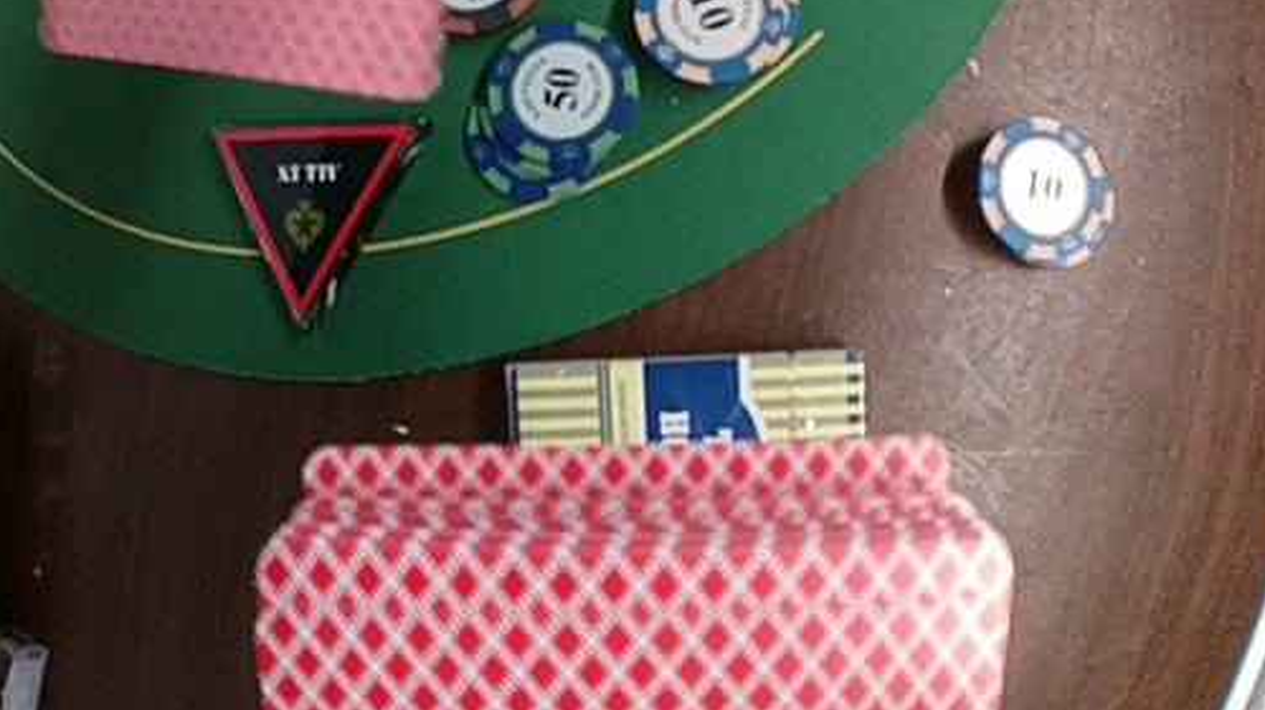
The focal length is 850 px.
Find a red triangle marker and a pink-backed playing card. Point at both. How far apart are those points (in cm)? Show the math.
Red triangle marker: pixel (315, 183), depth ≈ 22.1 cm
Pink-backed playing card: pixel (536, 708), depth ≈ 6.3 cm
Difference in the image plane ≈ 10.5 cm
Depth difference = 22.1 - 6.3 = 15.8 cm
Straight-line distance = √(difference in the image plane² + depth difference²) = √(10.5² + 15.8²) = 19.0 cm
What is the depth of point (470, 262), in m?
0.230
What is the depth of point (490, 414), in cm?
23.4
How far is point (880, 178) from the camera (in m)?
0.228
